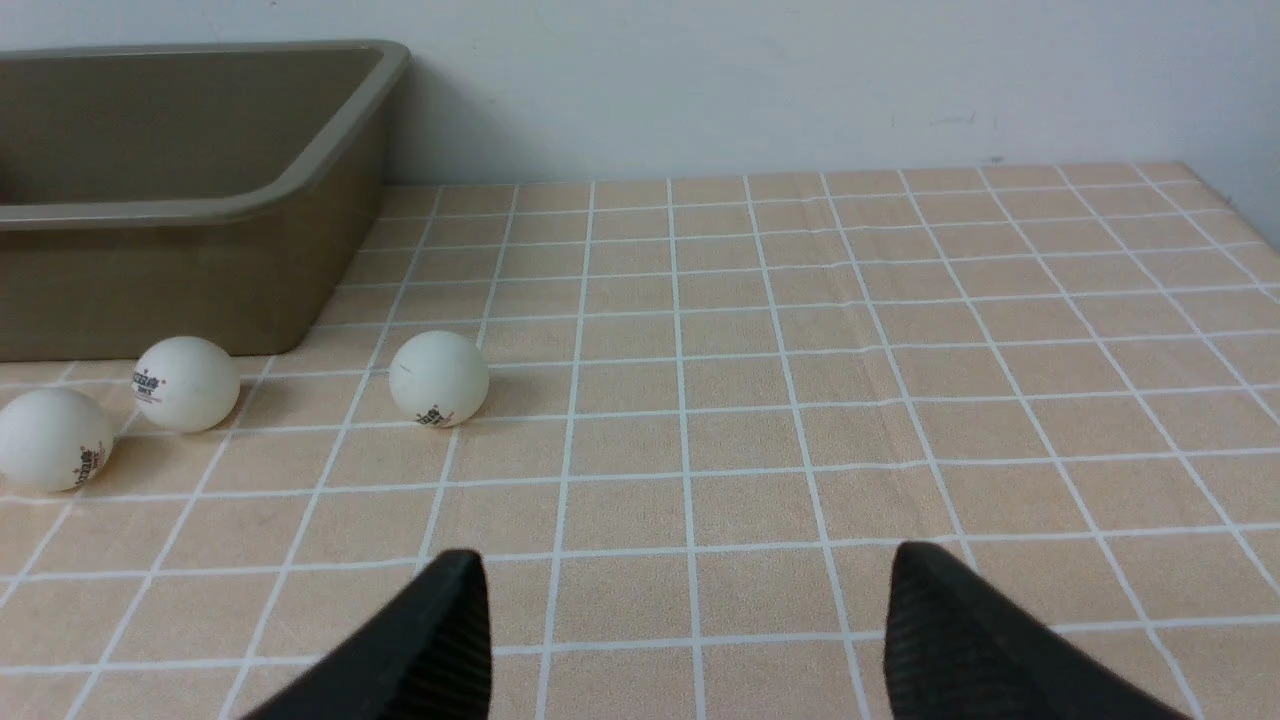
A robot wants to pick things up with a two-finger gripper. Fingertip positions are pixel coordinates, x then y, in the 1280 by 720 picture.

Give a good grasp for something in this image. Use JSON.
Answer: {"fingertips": [[371, 422], [519, 390]]}

